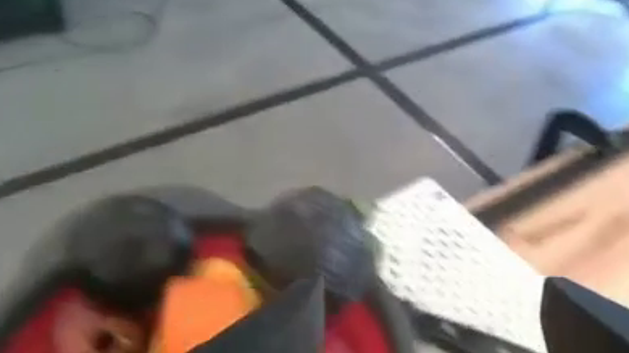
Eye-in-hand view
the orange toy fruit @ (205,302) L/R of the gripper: left
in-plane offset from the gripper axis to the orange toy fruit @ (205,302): 99 mm to the left / 69 mm down
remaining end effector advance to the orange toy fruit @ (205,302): 118 mm
